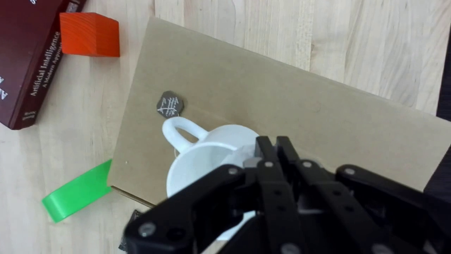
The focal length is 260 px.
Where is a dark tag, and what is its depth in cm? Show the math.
Position in the image: (170, 106)
Edge pixels: (159, 99), (181, 111)
Apparent size = √((181 − 159)² + (111 − 99)²) = 25 px
Physical size ≈ 2.9 cm
Distance = focal length × physical size / apparent size = 260 × 2.9 / 25 = 30.2 cm
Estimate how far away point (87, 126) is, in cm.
41.1
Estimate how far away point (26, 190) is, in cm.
45.5
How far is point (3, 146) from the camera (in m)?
0.45
